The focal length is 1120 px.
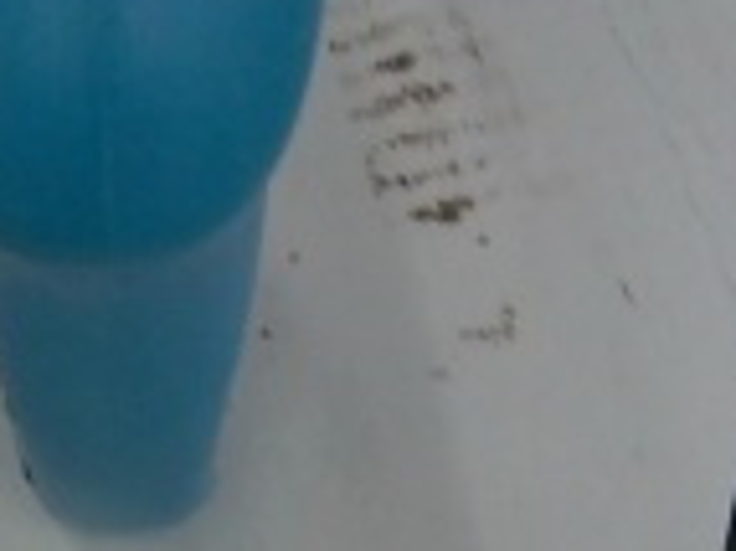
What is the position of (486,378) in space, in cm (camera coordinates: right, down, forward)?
(2.6, 2.5, 27.8)

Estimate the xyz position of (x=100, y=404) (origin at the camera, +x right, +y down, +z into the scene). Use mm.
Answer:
(-41, 20, 168)

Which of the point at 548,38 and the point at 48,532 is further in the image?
the point at 548,38

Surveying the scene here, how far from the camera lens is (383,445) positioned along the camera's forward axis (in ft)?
0.87

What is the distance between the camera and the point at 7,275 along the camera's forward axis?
135mm

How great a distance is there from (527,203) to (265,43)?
19.2 cm

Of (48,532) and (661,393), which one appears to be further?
(661,393)

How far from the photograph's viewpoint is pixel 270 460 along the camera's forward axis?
0.26 metres

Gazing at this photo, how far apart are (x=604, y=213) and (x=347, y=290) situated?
0.226ft

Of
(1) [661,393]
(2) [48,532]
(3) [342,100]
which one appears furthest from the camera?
(3) [342,100]

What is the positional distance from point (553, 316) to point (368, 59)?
3.34 inches

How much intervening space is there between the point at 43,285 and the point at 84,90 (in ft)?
0.11

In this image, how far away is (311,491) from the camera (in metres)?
0.26

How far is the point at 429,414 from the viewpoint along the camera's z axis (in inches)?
10.67

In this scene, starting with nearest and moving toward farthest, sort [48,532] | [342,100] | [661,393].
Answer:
[48,532] → [661,393] → [342,100]

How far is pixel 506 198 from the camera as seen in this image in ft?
0.99

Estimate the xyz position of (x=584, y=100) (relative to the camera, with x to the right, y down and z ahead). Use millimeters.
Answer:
(54, -45, 318)

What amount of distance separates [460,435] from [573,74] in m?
0.11

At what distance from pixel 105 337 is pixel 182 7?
0.05 metres

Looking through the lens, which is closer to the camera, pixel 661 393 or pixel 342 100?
pixel 661 393

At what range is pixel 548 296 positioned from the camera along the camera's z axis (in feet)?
0.95

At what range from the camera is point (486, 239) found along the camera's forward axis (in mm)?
295

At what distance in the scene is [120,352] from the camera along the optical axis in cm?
15.3
